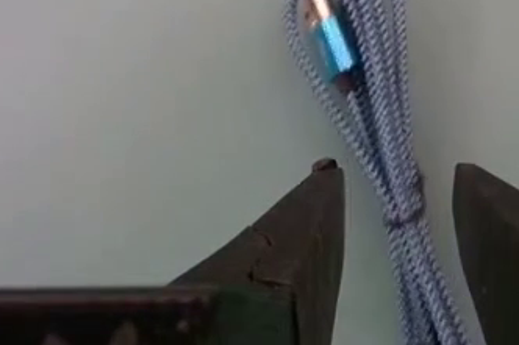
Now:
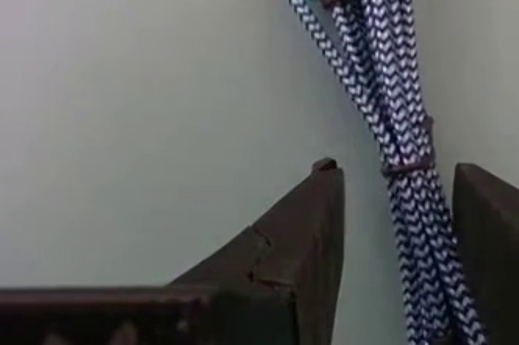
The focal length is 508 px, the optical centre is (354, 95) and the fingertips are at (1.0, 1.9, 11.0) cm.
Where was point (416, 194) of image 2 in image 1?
[410, 240]
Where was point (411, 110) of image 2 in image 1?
[407, 175]
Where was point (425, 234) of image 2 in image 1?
[415, 272]
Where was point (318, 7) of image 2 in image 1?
[335, 82]
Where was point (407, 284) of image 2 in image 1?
[401, 309]
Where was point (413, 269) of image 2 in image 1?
[405, 298]
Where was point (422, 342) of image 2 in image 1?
out of view
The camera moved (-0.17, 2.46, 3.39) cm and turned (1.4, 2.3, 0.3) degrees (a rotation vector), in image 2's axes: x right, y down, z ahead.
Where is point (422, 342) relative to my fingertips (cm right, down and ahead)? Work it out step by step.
In image 1: out of view, so can't triangulate
Depth ≈ 10.8 cm
Right of the camera = (x − centre x) × depth ÷ focal length = (422 − 354) × 10.8 ÷ 508 = 1.4 cm
Down from the camera = (y − centre y) × depth ÷ focal length = (342 − 95) × 10.8 ÷ 508 = 5.3 cm
From the fingertips = (right, down, depth) − fingertips = (1.4, 5.3, 10.8) − (1.0, 1.9, 11.0) = (0.4, 3.4, -0.2) cm
Between the fingers? no
